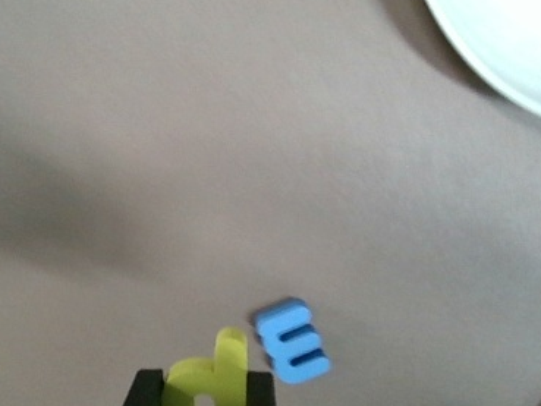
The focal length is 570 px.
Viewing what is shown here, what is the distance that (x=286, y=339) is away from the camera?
252 millimetres

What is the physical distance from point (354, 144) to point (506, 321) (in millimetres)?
117

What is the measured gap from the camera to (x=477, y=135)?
0.802ft

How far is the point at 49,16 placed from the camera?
0.672 ft

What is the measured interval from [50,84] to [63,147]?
2.5 cm

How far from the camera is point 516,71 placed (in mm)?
224

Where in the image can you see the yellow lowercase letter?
(210, 389)

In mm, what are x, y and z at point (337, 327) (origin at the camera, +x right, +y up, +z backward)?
(31, -57, -261)

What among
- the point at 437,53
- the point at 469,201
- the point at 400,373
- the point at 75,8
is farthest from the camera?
the point at 400,373

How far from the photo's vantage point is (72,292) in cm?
23.7

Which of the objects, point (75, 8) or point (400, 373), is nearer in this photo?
point (75, 8)

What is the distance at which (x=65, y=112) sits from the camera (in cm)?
21.5

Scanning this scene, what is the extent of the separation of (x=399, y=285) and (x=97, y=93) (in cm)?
15.4

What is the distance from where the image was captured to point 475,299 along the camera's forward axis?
0.878 ft

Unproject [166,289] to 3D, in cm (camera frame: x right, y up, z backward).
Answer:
(-4.5, -3.7, -24.3)

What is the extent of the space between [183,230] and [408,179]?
97 millimetres

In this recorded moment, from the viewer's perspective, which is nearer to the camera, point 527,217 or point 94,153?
point 94,153

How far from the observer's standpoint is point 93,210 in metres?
0.228
